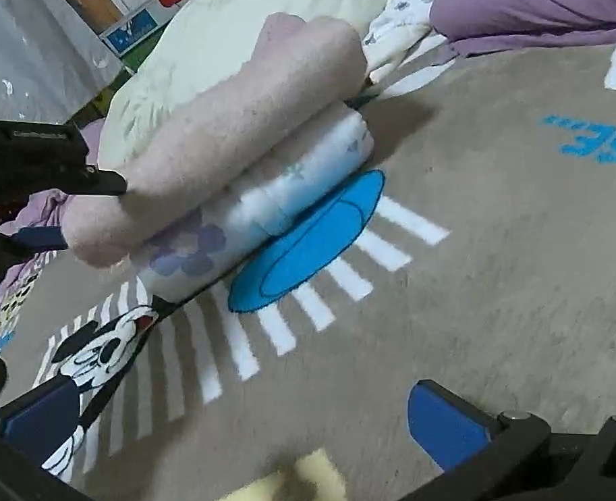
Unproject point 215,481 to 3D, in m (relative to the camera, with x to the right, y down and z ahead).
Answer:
(-0.037, 0.098, 0.195)

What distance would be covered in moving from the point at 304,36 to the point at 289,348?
19.6cm

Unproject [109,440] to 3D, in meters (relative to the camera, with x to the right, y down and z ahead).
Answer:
(-0.118, 0.116, 0.271)

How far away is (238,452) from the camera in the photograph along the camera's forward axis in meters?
0.20

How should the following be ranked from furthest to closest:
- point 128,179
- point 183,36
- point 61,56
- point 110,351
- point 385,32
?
point 61,56, point 183,36, point 385,32, point 110,351, point 128,179

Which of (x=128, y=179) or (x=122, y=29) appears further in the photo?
(x=122, y=29)

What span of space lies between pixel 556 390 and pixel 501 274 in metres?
0.07

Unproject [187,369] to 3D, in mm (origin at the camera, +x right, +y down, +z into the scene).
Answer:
(-71, 71, 288)

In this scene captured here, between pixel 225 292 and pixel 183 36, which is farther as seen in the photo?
pixel 183 36

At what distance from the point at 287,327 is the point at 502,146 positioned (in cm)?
16.2

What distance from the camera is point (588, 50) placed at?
297 mm

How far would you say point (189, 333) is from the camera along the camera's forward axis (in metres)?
0.32

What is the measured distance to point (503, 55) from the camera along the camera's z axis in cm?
37.2

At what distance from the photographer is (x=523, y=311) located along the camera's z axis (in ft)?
0.57

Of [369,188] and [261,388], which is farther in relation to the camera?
[369,188]

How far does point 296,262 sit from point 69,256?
742 millimetres

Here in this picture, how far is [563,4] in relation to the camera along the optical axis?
1.008 ft

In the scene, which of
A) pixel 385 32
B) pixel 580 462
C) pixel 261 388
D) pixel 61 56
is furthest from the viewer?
pixel 61 56

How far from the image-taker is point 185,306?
35.7 cm

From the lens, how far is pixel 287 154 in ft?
1.06

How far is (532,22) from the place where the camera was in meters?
0.34

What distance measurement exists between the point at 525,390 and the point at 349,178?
231 millimetres

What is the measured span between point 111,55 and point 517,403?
1601 mm
